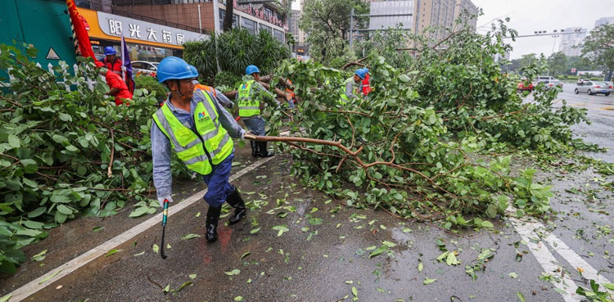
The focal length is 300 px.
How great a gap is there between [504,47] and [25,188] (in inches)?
388

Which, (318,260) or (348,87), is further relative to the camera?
(348,87)

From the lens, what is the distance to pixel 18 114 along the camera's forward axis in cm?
363

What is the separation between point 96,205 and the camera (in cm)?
365

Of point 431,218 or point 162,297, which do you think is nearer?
point 162,297

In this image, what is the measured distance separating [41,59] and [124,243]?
5.98 meters

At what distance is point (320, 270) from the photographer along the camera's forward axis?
263 centimetres

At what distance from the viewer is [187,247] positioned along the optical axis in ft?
9.76

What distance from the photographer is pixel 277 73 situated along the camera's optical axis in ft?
15.1

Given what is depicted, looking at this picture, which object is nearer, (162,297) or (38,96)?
(162,297)

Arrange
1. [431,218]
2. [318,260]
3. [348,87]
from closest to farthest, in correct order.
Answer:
1. [318,260]
2. [431,218]
3. [348,87]

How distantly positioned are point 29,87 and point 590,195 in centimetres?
775

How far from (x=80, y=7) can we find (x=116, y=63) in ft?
47.0

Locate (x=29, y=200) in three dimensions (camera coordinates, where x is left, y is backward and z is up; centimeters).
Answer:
(300, -328, -53)

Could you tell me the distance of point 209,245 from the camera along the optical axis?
118 inches

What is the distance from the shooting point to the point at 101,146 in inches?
157

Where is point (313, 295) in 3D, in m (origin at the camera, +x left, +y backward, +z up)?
(-0.05, -2.33, -1.11)

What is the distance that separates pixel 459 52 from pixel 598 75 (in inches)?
2175

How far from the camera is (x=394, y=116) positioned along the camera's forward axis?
445cm

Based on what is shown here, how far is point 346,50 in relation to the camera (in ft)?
69.2

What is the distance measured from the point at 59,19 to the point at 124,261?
6889 mm

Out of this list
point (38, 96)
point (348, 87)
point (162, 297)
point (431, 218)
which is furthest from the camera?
point (348, 87)

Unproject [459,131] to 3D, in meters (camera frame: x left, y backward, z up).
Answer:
(-3.89, -7.73, 0.50)
